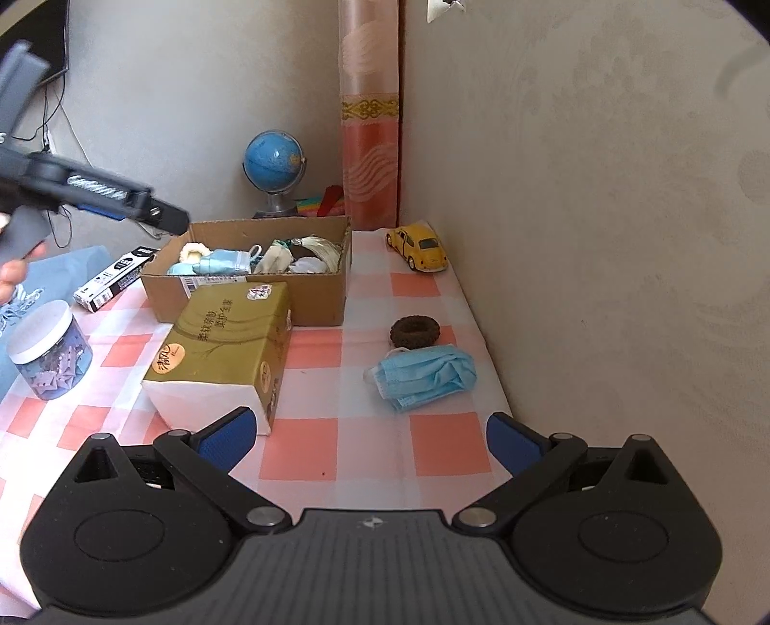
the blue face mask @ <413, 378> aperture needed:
42 mm
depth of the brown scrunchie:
338 mm
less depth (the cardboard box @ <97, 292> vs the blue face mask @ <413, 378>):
the blue face mask
